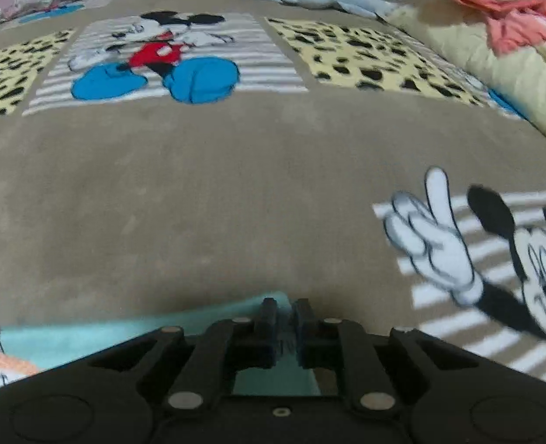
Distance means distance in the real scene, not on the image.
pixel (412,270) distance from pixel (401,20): 0.66 meters
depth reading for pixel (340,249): 0.19 meters
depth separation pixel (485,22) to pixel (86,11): 0.08 meters
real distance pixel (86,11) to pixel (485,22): 0.81 meters
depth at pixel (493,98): 0.43 meters
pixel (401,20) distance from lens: 0.59 meters
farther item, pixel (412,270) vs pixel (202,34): pixel (202,34)
